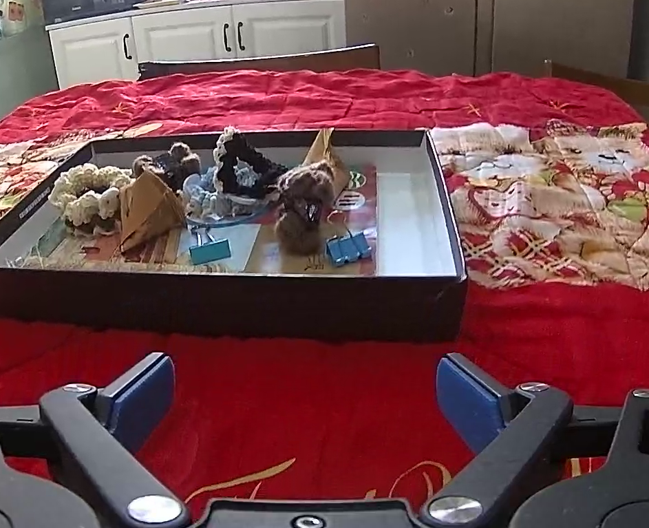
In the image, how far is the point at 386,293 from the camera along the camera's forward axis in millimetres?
257

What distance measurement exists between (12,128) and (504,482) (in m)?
0.80

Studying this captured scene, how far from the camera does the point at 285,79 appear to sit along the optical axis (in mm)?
697

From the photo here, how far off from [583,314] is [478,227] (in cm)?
11.5

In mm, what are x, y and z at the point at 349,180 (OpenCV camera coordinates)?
(21, -68, 412)

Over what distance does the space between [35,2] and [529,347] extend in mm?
2566

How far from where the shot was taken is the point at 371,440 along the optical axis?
0.22 meters

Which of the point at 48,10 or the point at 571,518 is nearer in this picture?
the point at 571,518

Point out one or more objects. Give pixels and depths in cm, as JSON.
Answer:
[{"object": "clip", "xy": [349, 246], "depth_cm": 33.0}, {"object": "cream scrunchie", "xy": [87, 198], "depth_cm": 35.2}]

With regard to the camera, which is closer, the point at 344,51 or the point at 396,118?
the point at 396,118

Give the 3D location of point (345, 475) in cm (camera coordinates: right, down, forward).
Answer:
(0.9, 9.1, 20.7)

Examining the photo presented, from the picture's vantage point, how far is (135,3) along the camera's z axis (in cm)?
189.5

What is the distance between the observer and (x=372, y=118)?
560 millimetres

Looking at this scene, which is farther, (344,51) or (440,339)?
(344,51)

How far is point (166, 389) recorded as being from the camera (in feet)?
0.40

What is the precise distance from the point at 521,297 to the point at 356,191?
0.547ft

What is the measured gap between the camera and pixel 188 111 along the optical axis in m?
0.63

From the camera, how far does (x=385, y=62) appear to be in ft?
4.88
